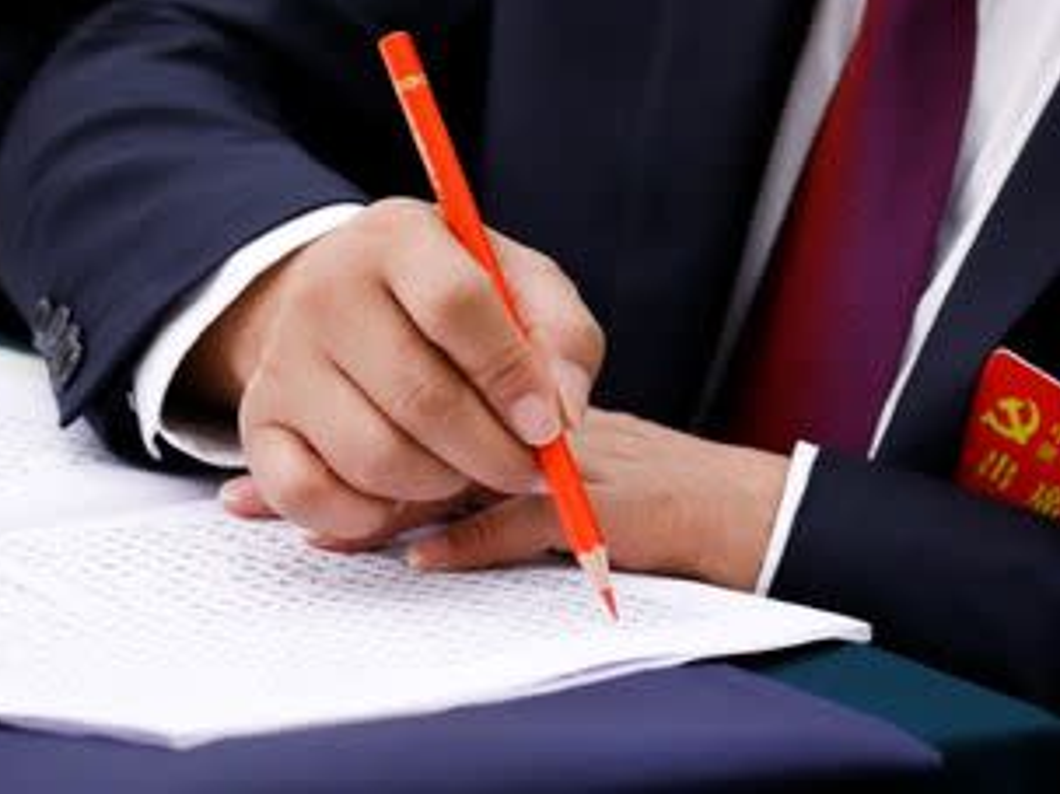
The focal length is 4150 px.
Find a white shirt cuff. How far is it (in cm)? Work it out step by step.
Location: (197, 327)
Endpoints: (148, 449), (330, 204)
Apparent span = sqrt((330 - 148)**2 + (449 - 204)**2) = 305 px
Physical span ~ 9.1 cm
Distance = focal length * physical span / apparent span = 4150 * 9.1 / 305 = 123.8 cm
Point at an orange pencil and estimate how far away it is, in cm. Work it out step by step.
Location: (484, 257)
Endpoints: (393, 33), (617, 613)
Apparent span = sqrt((617 - 393)**2 + (613 - 33)**2) = 622 px
Physical span ~ 16.7 cm
Distance = focal length * physical span / apparent span = 4150 * 16.7 / 622 = 111.4 cm
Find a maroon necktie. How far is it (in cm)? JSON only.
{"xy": [876, 162], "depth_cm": 130.6}
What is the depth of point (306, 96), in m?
1.442
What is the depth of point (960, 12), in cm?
130.9
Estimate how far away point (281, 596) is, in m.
1.092
